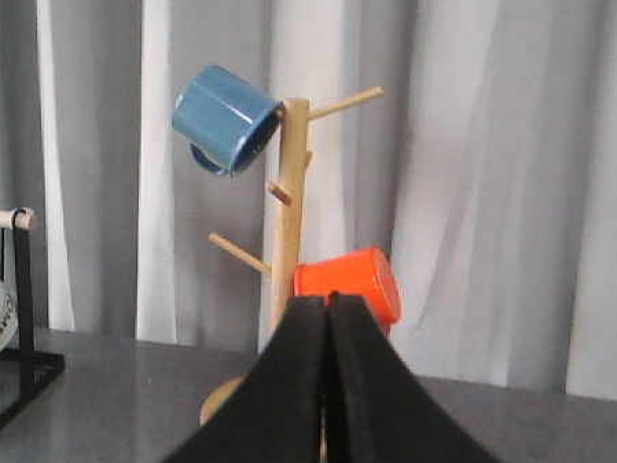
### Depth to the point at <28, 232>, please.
About 23.1 in.

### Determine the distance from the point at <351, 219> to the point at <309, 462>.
About 23.4 in.

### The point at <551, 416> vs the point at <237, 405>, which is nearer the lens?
The point at <237, 405>.

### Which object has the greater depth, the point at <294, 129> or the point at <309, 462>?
The point at <294, 129>.

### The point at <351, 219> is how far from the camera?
About 26.0 in.

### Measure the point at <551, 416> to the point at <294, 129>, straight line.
About 14.4 in.

